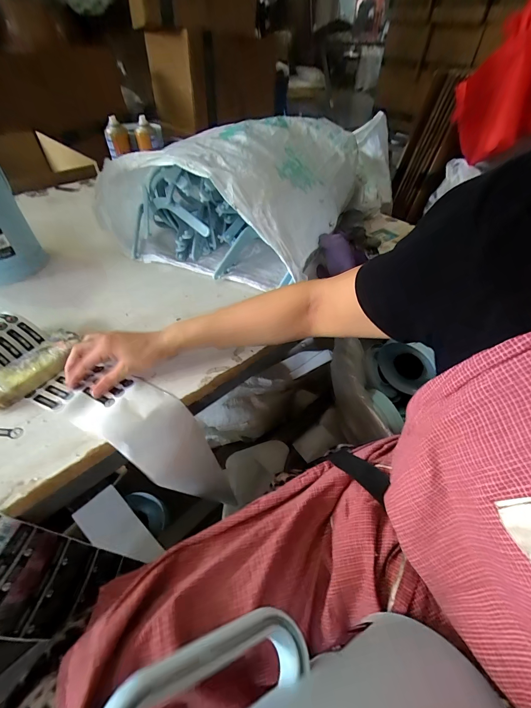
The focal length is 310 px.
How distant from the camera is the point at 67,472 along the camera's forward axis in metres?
0.37

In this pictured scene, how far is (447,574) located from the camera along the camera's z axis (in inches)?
9.67

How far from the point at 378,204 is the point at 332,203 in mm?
229

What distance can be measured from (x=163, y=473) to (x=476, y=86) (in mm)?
1584

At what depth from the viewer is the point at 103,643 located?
282 mm

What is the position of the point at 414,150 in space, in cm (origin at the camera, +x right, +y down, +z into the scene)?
(64.3, -87.5, 132.1)

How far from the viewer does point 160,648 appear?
28.9 cm

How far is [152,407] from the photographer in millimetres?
428

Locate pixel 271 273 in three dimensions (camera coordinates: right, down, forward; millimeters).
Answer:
(14, -173, 662)

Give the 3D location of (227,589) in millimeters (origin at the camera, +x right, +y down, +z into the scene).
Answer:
(-41, 257, 334)

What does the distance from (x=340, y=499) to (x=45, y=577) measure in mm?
368

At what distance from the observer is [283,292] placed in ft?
1.44

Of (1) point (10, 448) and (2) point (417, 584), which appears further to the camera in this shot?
(1) point (10, 448)

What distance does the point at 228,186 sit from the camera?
0.49m

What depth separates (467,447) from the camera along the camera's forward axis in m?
0.20

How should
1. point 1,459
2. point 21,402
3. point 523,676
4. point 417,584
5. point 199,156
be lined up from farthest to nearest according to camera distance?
1. point 199,156
2. point 21,402
3. point 1,459
4. point 417,584
5. point 523,676

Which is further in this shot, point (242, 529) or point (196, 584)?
point (242, 529)

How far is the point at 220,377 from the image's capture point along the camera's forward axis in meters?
0.47

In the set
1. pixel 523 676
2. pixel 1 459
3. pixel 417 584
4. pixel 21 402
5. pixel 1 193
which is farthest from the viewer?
pixel 1 193

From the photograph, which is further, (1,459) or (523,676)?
(1,459)

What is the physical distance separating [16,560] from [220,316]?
0.37 metres

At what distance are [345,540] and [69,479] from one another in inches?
13.13

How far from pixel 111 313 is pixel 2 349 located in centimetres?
16.5
